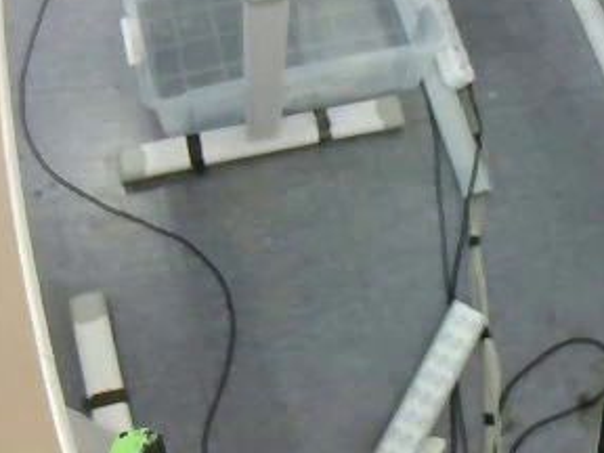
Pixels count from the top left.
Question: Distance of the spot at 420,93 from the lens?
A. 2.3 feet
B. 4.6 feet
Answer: B.

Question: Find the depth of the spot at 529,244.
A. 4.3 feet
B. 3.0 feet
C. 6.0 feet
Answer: A.

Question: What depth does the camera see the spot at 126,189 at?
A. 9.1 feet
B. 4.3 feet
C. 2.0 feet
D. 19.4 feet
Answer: B.

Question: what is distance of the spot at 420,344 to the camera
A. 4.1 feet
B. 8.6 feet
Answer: A.

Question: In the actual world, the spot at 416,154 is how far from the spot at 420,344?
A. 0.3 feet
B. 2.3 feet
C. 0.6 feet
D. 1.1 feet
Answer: D.

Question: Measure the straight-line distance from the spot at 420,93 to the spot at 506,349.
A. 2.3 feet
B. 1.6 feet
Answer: B.

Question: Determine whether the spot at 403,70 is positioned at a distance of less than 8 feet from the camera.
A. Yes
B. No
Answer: A.

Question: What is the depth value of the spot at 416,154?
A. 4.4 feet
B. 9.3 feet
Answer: A.

